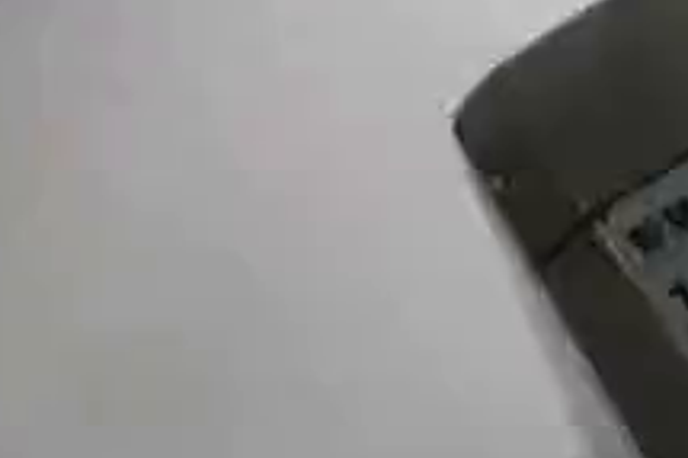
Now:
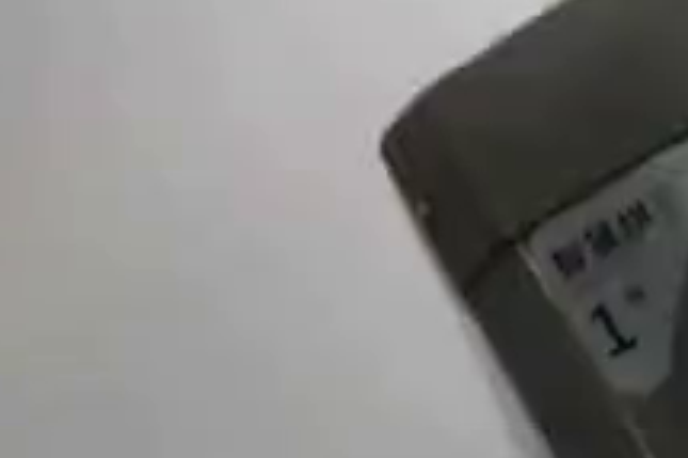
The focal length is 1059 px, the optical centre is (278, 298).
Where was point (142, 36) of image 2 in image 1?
[201, 22]
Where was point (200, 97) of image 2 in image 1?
[259, 82]
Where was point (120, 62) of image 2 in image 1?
[179, 47]
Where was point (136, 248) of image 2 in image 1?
[195, 232]
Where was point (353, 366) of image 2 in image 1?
[413, 351]
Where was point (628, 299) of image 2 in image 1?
out of view
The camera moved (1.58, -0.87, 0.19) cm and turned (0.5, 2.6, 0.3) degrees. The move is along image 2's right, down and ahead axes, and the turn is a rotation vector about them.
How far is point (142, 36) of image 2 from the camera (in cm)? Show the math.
Same point in image 1: (201, 22)
Lens distortion: small
With the camera's turn undone = (201, 22) rotated by (-0.5, -2.6, -0.3) degrees = (151, 31)
Shift in x = 151 - 142 = 9 px, too small to triangulate
Estimated depth ≈ 176.4 cm
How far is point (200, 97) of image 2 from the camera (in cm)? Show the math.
Same point in image 1: (259, 82)
Lens distortion: small
With the camera's turn undone = (259, 82) rotated by (-0.5, -2.6, -0.3) degrees = (210, 91)
Shift in x = 210 - 200 = 10 px
Pixels from centre = 210 - 278 = -68 px
Depth = (focal length · move right - pixels from centre · move ahead) / shift = (1059 · 1.58 - (-68) · 0.19) / 10 = (1673.22 - (-12.92)) / 10 = 1686.14 / 10 = 168.6 cm
